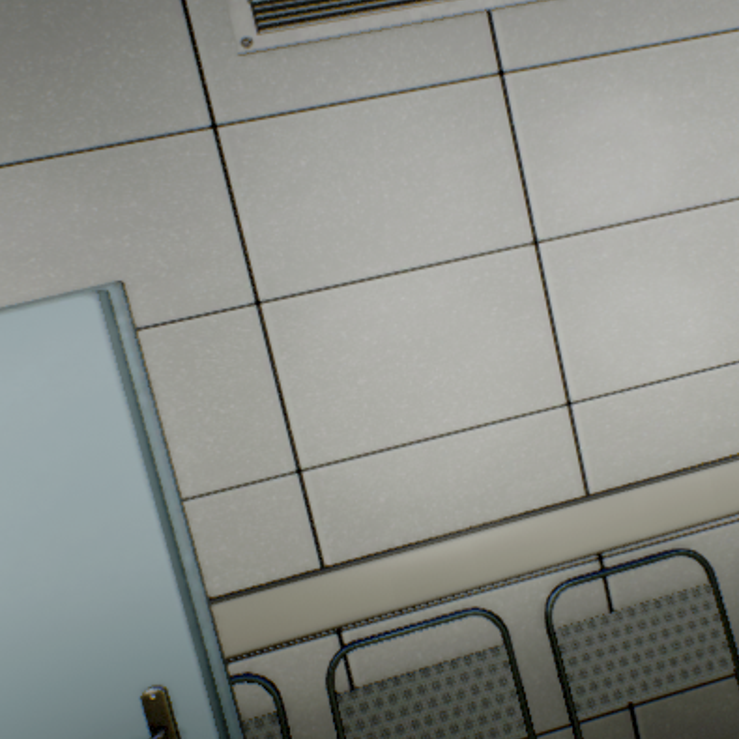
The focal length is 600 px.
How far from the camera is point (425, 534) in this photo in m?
1.76

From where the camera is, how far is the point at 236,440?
1.71m

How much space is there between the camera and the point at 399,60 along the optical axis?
1649 millimetres

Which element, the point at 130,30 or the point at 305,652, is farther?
the point at 305,652

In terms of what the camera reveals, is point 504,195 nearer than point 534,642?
Yes

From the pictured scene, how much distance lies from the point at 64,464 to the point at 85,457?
0.05 metres

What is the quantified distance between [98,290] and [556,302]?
1.22 metres

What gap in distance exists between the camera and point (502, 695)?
171 cm

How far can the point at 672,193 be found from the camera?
1.72 m

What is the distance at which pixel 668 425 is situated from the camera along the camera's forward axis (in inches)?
69.8

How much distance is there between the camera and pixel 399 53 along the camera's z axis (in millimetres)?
1648

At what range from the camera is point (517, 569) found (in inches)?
68.4

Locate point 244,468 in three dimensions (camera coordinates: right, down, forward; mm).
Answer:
(-345, 277, 1717)

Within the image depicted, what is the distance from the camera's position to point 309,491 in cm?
173

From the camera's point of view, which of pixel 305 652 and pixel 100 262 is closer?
pixel 100 262

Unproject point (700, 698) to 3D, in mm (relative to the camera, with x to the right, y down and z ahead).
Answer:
(1054, 1043, 1850)

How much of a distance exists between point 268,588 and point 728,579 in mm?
1415

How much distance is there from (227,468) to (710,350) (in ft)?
4.84

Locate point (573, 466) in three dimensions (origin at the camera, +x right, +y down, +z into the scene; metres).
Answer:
(0.62, 0.29, 1.77)

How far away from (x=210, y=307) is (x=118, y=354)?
29 cm

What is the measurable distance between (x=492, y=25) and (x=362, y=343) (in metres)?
0.97
